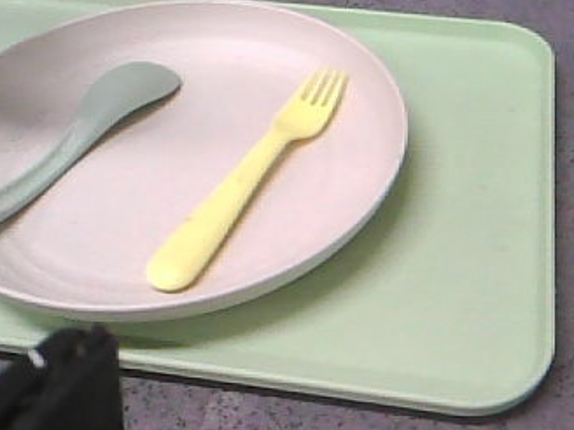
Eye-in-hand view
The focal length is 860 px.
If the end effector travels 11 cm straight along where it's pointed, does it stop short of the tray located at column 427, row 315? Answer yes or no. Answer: Yes.
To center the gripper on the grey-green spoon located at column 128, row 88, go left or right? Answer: left
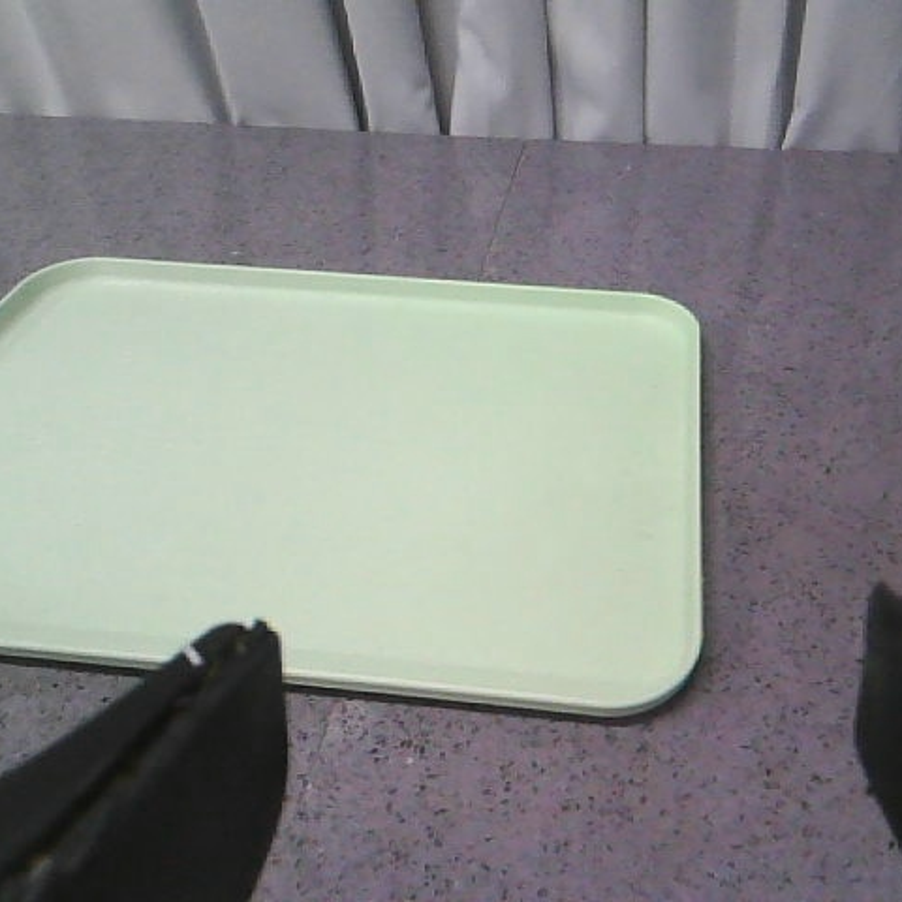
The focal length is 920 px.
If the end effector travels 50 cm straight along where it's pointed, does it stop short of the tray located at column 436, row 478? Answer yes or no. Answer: No.
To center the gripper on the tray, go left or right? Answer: left
